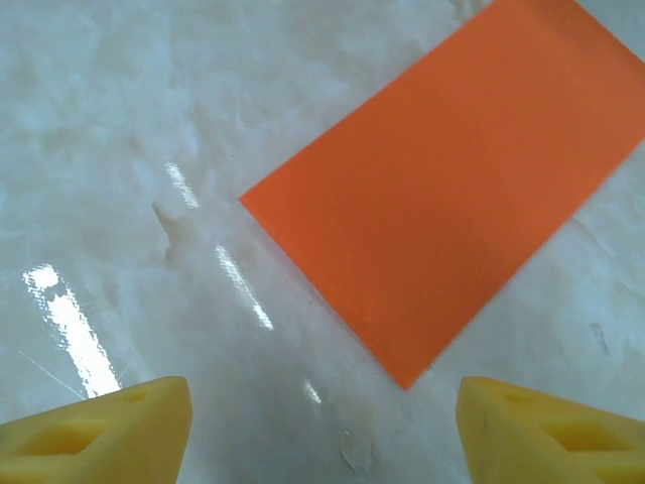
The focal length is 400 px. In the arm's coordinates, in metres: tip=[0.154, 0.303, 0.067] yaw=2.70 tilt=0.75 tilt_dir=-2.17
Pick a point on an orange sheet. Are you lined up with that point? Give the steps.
Orange sheet: pixel (410, 211)
Going straight down, the gripper lands at: (301, 384)
Gap right in the image ≈ 0.047 m
Gap up in the image ≈ 0.072 m
Image right, in the arm's axes = (cos(yaw), sin(yaw)) = (cos(2.70), sin(2.70)) = (-0.904, 0.427)
Image up, in the arm's axes = (-sin(yaw), cos(yaw)) = (-0.427, -0.904)
Move = gap right · image right + gap up · image up = 0.047 · (-0.904, 0.427) + 0.072 · (-0.427, -0.904) = (-0.073, -0.045) m
Target = tip + move = (0.154, 0.303) + (-0.073, -0.045) = (0.081, 0.258) m
Distance to move = √((-0.073)² + (-0.045)²) = 0.086 m
Lined up (within 0.02 m)? 0.086 ≥ 0.02, so no
